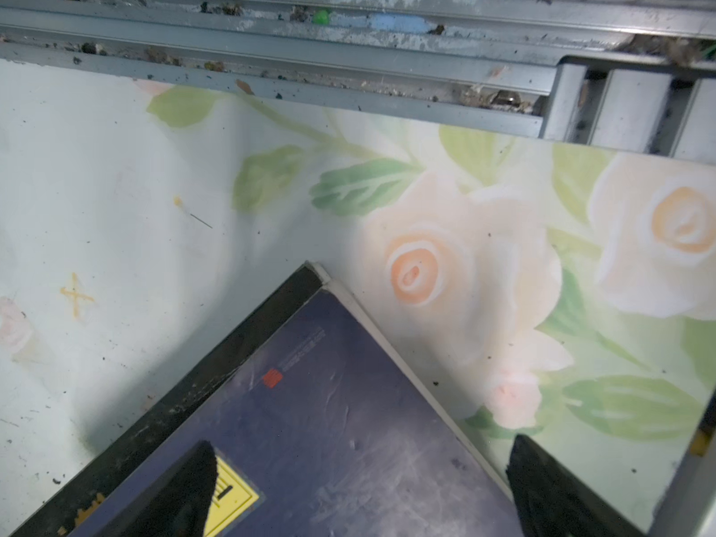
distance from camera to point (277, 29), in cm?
About 14.2 centimeters.

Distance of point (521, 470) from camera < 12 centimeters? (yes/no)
Yes.

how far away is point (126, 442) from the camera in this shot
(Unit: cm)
The camera is 13.0 centimeters from point (126, 442).

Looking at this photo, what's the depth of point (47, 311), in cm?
Maybe 19.5 centimeters.

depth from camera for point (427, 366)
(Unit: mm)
Close to 135 millimeters.

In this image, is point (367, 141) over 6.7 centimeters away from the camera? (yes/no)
Yes.

